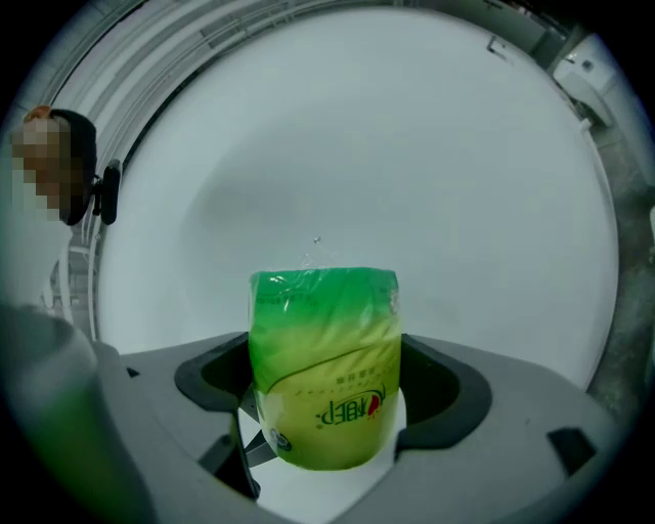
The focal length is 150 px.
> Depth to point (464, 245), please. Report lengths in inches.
About 6 inches.
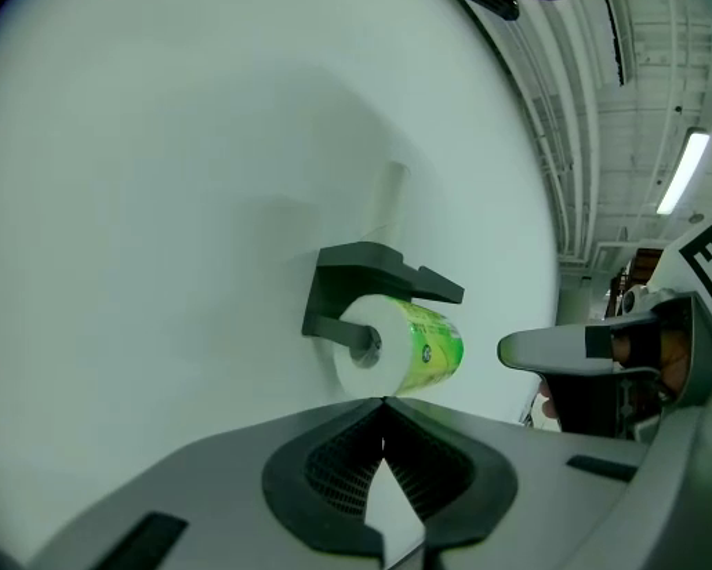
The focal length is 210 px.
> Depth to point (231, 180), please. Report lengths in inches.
About 7 inches.
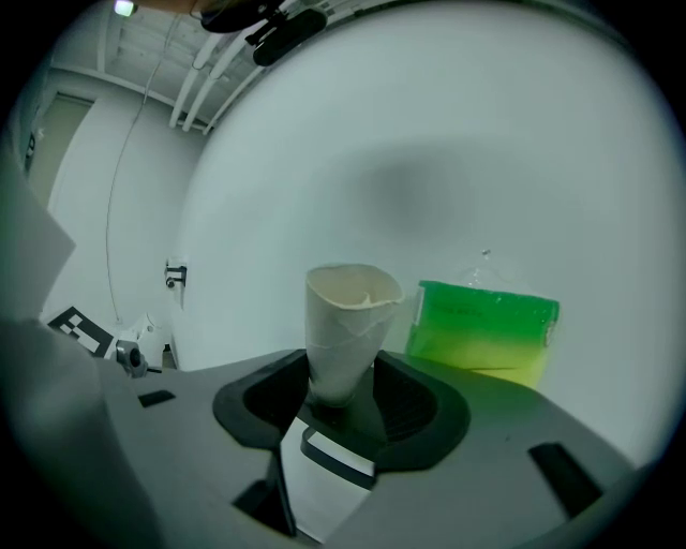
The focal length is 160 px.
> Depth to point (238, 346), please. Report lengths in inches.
About 12 inches.
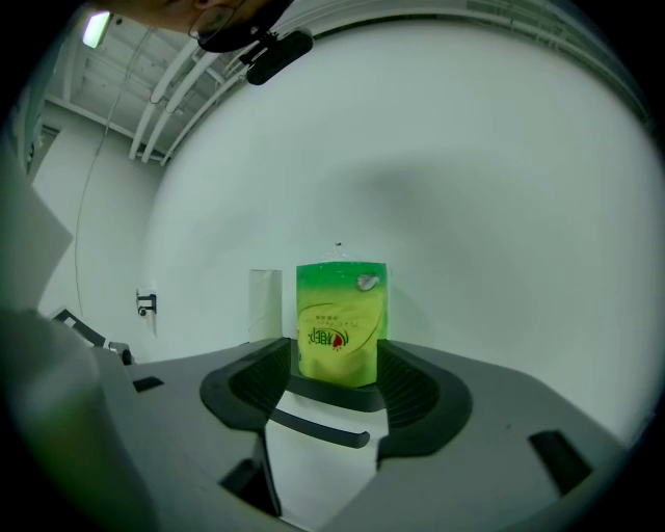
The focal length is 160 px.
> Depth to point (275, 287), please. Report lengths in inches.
About 7 inches.
